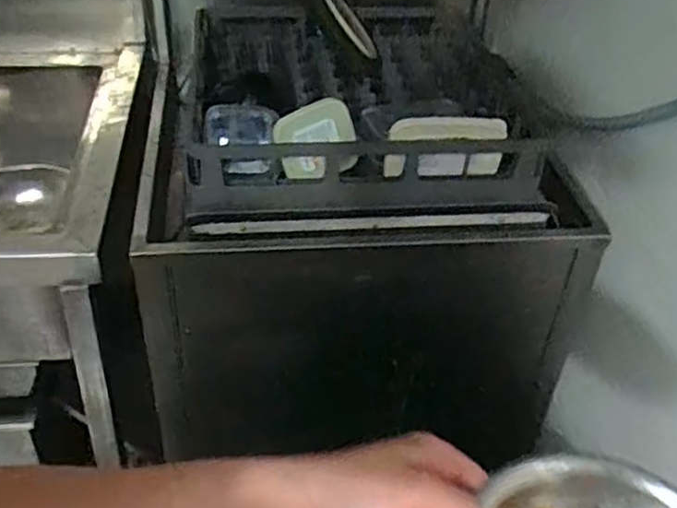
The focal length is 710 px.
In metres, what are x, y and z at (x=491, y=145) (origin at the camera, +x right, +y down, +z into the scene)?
(0.204, -0.146, 0.951)

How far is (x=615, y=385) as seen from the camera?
3.572ft

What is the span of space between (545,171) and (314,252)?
13.09 inches

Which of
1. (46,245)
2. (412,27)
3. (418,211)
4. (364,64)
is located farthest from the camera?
(412,27)

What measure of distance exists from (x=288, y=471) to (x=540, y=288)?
2.387 feet

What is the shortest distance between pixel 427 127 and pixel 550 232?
22.9cm

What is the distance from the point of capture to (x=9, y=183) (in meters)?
1.32

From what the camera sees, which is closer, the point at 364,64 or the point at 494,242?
the point at 494,242

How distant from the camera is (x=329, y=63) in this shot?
1.19 meters

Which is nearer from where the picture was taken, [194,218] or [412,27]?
[194,218]

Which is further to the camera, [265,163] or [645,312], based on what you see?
[645,312]

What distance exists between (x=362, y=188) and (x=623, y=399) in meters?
0.51

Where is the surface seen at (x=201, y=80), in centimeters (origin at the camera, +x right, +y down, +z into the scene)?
(-24.0, -30.3, 122.9)

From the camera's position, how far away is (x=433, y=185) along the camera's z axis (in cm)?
96.6

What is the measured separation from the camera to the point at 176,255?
0.90 metres

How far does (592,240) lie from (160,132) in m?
0.65

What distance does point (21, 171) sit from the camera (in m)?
1.33

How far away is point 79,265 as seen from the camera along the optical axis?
87.6 centimetres

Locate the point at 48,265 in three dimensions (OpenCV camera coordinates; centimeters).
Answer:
(-35.7, 1.3, 87.0)

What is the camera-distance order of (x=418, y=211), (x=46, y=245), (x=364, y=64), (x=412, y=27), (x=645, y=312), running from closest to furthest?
1. (x=46, y=245)
2. (x=418, y=211)
3. (x=645, y=312)
4. (x=364, y=64)
5. (x=412, y=27)

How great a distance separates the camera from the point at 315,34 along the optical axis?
3.849 feet

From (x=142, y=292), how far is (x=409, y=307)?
37.1cm

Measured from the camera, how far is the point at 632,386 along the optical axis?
107.3 centimetres
